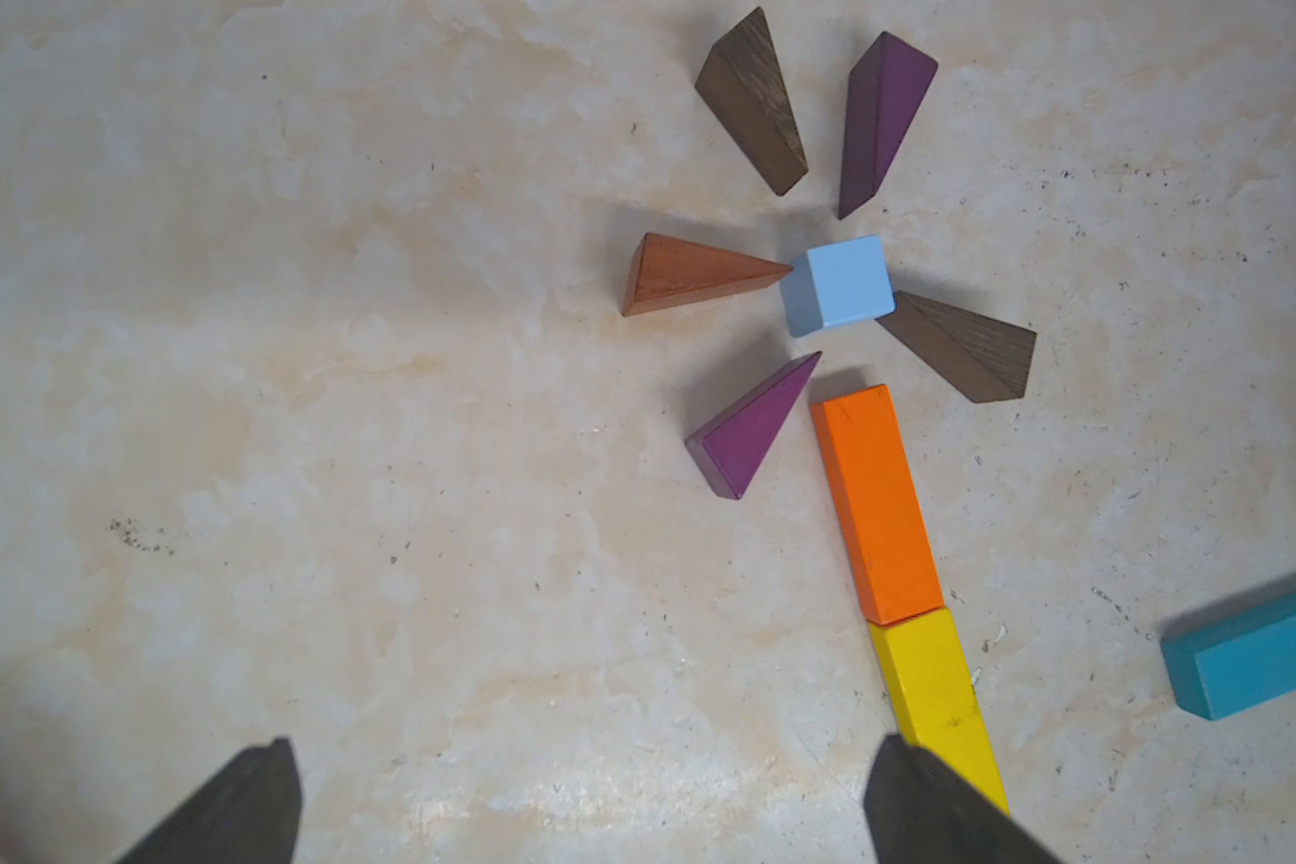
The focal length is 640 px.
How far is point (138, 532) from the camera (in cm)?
25.0
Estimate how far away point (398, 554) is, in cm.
25.7
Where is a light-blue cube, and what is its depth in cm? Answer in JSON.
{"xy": [840, 284], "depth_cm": 24.6}
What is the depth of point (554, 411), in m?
0.264
